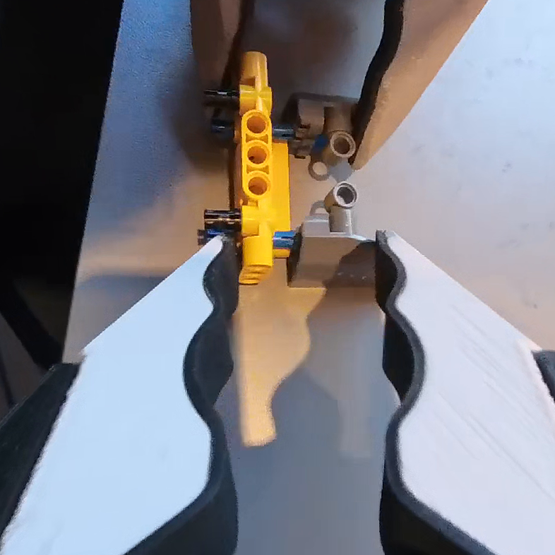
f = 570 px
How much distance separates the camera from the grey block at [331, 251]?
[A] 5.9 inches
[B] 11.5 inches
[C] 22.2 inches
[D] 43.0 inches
[A]
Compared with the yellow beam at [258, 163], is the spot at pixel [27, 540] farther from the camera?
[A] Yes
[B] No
[B]
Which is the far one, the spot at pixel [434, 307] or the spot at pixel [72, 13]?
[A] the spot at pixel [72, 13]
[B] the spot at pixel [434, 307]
[A]
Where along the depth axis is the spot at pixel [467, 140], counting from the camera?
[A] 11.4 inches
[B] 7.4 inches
[B]
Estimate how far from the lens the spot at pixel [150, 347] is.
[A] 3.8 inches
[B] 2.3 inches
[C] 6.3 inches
[A]
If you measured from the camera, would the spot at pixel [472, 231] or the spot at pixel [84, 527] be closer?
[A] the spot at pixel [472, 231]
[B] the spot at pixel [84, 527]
[B]
